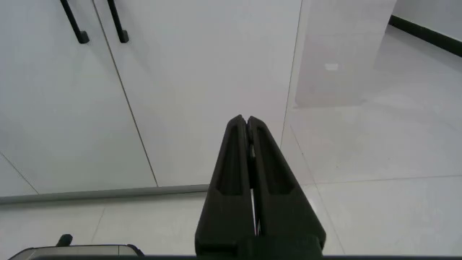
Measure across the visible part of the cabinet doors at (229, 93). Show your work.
True span ≈ 38.5 cm
Edges: (125, 93), (287, 93)
Span in the image = 287 - 125 = 162 px
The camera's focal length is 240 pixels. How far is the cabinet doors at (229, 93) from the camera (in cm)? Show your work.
Distance from the camera = focal length × true span / span in the image = 240 × 38.5 / 162 = 57.0 cm
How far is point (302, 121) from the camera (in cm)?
111.9
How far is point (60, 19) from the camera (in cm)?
44.3
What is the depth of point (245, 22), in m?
0.468
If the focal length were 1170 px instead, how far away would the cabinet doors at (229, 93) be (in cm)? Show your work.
Distance from the camera = focal length × true span / span in the image = 1170 × 38.5 / 162 = 278.1 cm
